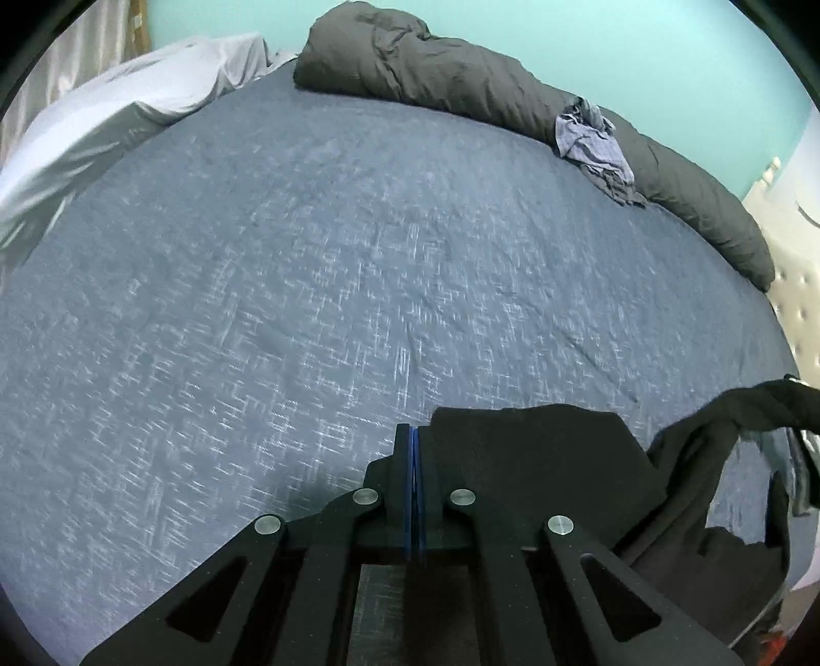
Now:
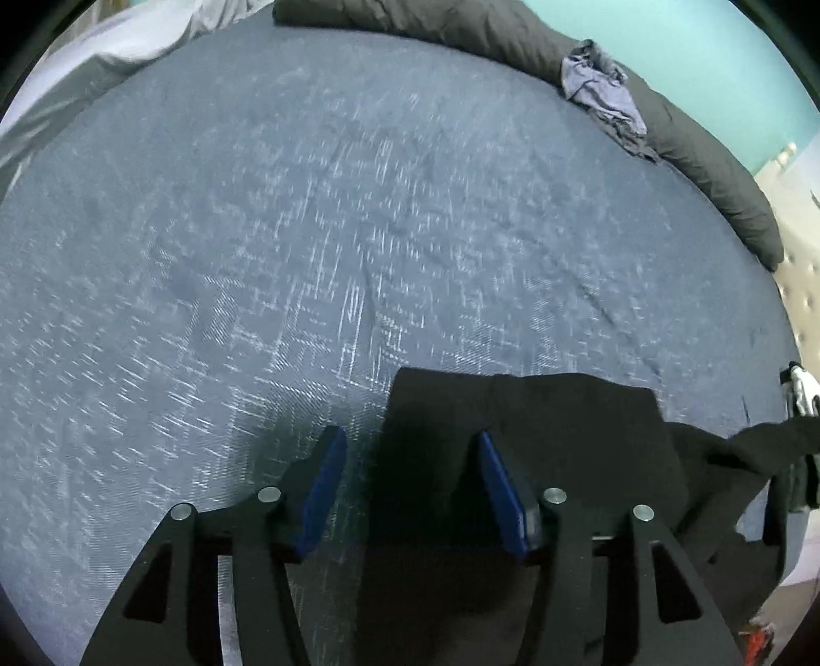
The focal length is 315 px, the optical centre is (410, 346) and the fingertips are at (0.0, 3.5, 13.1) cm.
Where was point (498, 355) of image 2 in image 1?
[505, 395]
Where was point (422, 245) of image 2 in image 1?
[447, 315]
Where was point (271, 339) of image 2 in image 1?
[346, 385]
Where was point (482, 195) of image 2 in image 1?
[490, 270]
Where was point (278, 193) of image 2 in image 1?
[335, 272]
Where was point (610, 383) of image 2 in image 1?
[585, 410]
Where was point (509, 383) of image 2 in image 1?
[513, 413]
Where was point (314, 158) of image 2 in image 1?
[358, 240]
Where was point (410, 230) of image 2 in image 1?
[438, 303]
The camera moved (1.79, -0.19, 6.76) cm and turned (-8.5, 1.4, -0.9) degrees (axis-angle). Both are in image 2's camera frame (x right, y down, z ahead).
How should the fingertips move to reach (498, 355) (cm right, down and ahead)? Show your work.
In image 1: (505, 395)
Lens distortion: small
Without the rotation = (505, 395) rotated by (8.5, -1.4, 0.9) degrees = (495, 349)
Parallax in y = 349 - 355 = -6 px, too small to triangulate
Estimated depth ≈ 16.7 cm
Right of the camera = (x - centre x) * depth / focal length = (498 - 410) * 16.7 / 315 = 4.7 cm
Down from the camera = (y - centre y) * depth / focal length = (355 - 346) * 16.7 / 315 = 0.5 cm
Offset = (right, down, depth) - fingertips = (4.7, 0.5, 16.7) - (0.0, 3.5, 13.1) = (4.7, -3.0, 3.6) cm
Between the fingers? no
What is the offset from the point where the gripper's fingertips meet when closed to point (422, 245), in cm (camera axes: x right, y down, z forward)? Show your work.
In image 1: (447, 315)
Lens distortion: too large to triangulate
Estimated depth ≈ 18.2 cm
Right of the camera ≈ 0.7 cm
Down from the camera ≈ -6.1 cm
Offset = (right, down, depth) - fingertips = (0.7, -6.1, 18.2) - (0.0, 3.5, 13.1) = (0.7, -9.6, 5.1) cm
Between the fingers? no
